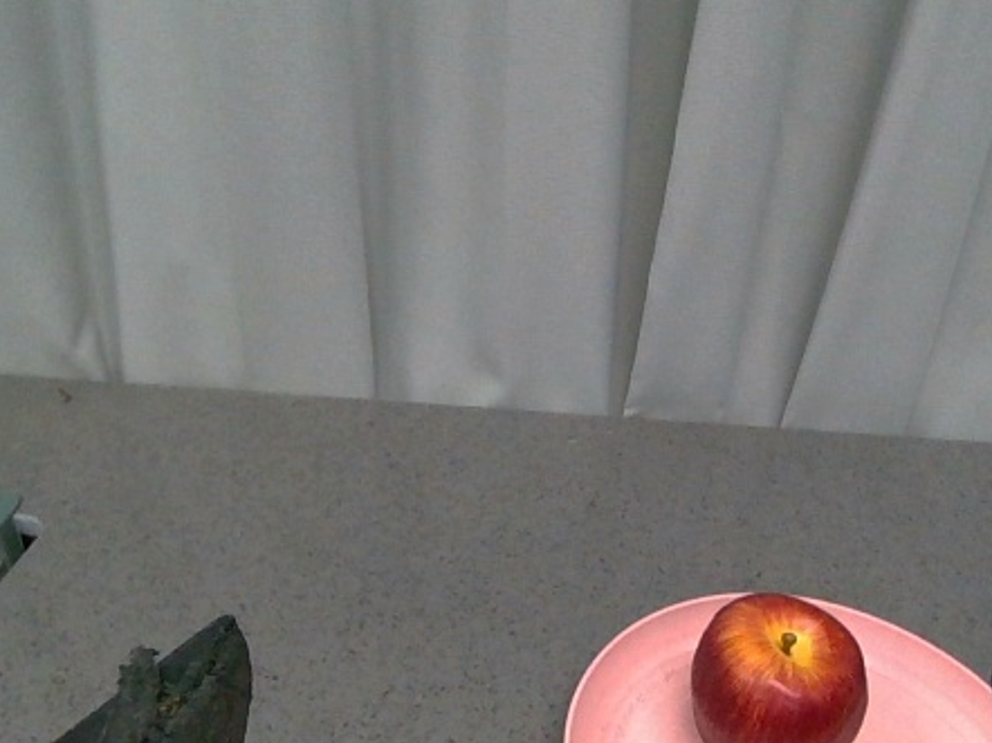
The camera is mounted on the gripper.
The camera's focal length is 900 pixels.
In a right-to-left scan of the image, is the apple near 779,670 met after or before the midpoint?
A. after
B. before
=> B
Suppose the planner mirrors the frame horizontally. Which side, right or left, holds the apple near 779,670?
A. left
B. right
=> A
